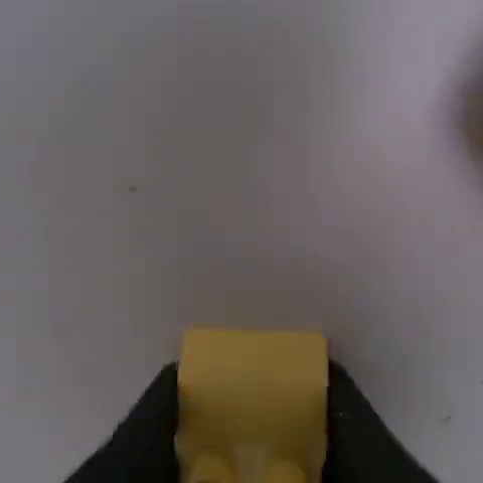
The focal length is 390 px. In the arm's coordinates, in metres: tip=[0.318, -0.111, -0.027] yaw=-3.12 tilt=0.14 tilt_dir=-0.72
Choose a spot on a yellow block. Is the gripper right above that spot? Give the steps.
Yellow block: pixel (252, 378)
Where the gripper would land: (252, 387)
Gap right in the picture: about 0.001 m
Gap up in the picture: about 0.013 m
Picture right, in the arm's axes = (cos(yaw), sin(yaw)) = (cos(-3.12), sin(-3.12)) = (-1.000, -0.022)
Picture up, in the arm's axes = (-sin(yaw), cos(yaw)) = (0.022, -1.000)
Move = gap right * picture right + gap up * picture up = 0.001 * (-1.000, -0.022) + 0.013 * (0.022, -1.000) = (-0.001, -0.013) m
Target = tip + move = (0.318, -0.111) + (-0.001, -0.013) = (0.317, -0.124) m
Length of the move = sqrt((-0.001)^2 + (-0.013)^2) = 0.013 m
Lined up (within 0.02 m)? 0.013 < 0.02, so yes
